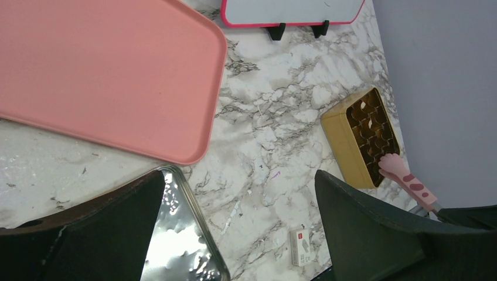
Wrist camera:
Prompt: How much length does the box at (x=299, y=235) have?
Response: 5.7 centimeters.

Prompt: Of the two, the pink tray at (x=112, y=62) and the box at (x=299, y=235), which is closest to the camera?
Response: The pink tray.

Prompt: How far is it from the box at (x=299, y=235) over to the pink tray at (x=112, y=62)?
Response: 36.4 centimeters.

